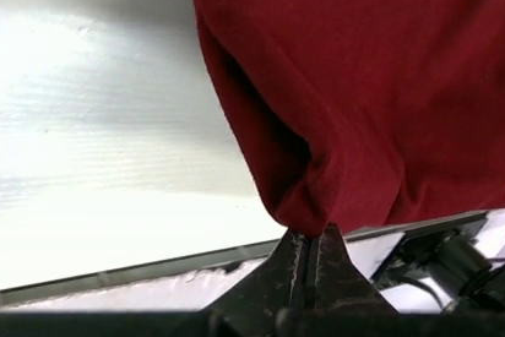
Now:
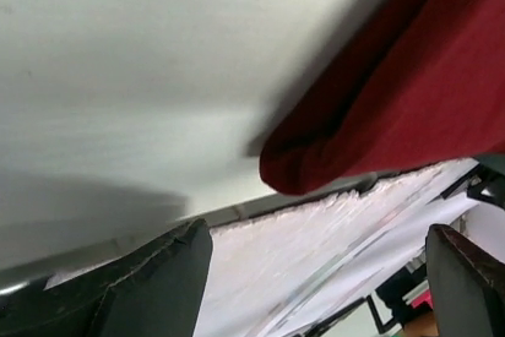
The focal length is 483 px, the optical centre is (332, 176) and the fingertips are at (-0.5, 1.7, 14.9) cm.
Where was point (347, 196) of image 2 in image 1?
[209, 273]
